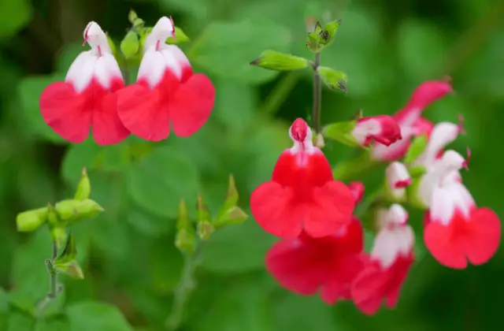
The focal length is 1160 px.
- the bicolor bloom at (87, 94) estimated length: 1 in.
